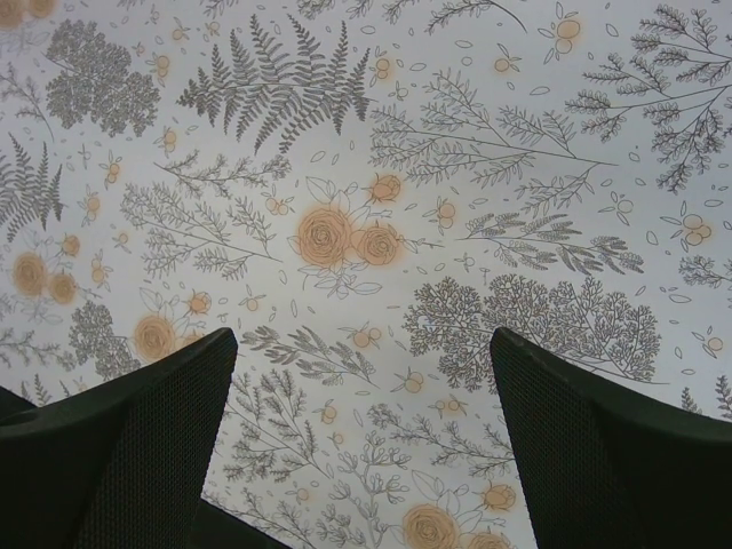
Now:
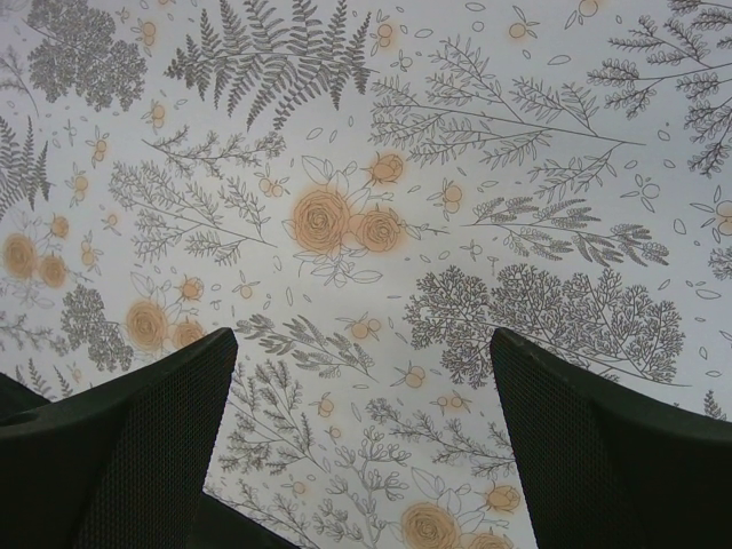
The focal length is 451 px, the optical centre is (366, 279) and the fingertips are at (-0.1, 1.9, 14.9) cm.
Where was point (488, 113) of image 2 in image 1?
[478, 138]
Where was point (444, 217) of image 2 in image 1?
[439, 232]
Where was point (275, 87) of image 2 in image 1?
[281, 114]
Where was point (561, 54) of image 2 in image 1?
[541, 86]
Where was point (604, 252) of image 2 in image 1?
[585, 262]
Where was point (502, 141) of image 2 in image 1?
[491, 162]
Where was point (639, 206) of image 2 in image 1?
[615, 220]
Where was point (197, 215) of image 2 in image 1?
[205, 233]
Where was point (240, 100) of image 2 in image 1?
[248, 126]
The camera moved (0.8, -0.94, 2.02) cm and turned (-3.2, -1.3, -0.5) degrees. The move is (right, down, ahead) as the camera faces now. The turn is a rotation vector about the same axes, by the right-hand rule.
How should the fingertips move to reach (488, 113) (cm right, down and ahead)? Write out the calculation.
Same point in image 1: (478, 138)
Lens distortion: small
Corrected for the turn = (478, 138) rotated by (3.2, 1.3, 0.5) degrees = (493, 110)
Disparity in x = 493 - 488 = 5 px, too small to triangulate
Depth by eye ≈ 26.2 cm
Right of the camera = (x - centre x) · depth / focal length = (488 - 366) · 26.2 / 451 = 7.1 cm
Down from the camera = (y - centre y) · depth / focal length = (113 - 279) · 26.2 / 451 = -9.6 cm
From the fingertips = (right, down, depth) - fingertips = (7.1, -9.6, 26.2) - (-0.1, 1.9, 14.9) = (7.2, -11.5, 11.3) cm
Is that point where the fingertips would close? no
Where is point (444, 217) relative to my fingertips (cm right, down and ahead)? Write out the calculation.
Same point in image 1: (439, 232)
Lens distortion: small
Corrected for the turn = (439, 232) rotated by (3.2, 1.3, 0.5) degrees = (451, 207)
Disparity in y = 207 - 217 = -10 px
Pixels from centre = 207 - 279 = -72 px
Depth = (focal length · move down - pixels from centre · move ahead) / disparity = (451 · (-0.94) - (-72) · 2.02) / (-10) = (-423.94 - (-145.44)) / (-10) = -278.5 / (-10) = 27.9 cm
Right of the camera = (x - centre x) · depth / focal length = (444 - 366) · 27.9 / 451 = 4.8 cm
Down from the camera = (y - centre y) · depth / focal length = (217 - 279) · 27.9 / 451 = -3.8 cm
From the fingertips = (right, down, depth) - fingertips = (4.8, -3.8, 27.9) - (-0.1, 1.9, 14.9) = (4.9, -5.7, 13.0) cm
Is that point where the fingertips would close? no
